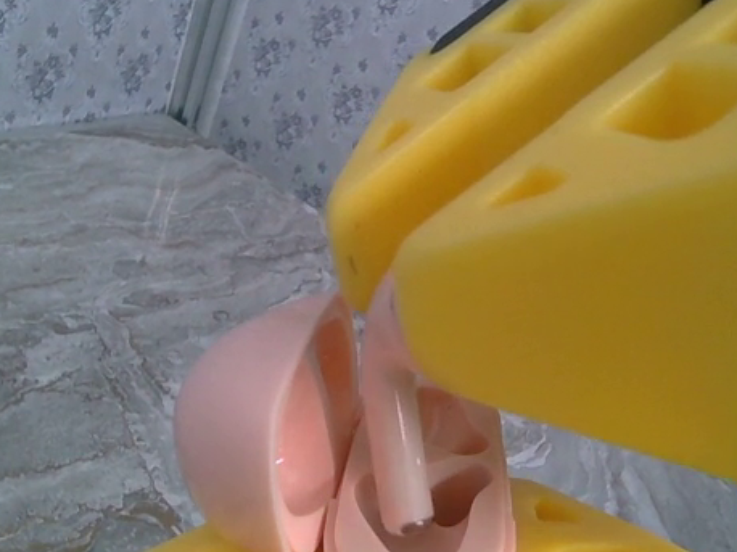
- distance from camera to the spot at 298,70? Round it.
- 74 cm.
- what is distance of the spot at 258,403 to the camera
Round it.
- 6 cm.
- Depth to the spot at 385,499, please. Round it.
- 7 cm.
- Need depth of the spot at 377,435 from the camera. Round it.
- 7 cm.
- Which sits closer to the camera, the spot at 435,522 or the spot at 382,89, in this frame?
- The spot at 435,522.
- I'm checking: the spot at 156,76 further than 37 cm from the camera? Yes or no?
- Yes.
- Q: distance between the spot at 382,89 and the spot at 435,522? Round it.
- 68 cm.
- Distance from the spot at 258,403 to the spot at 298,70? Round it.
- 73 cm.
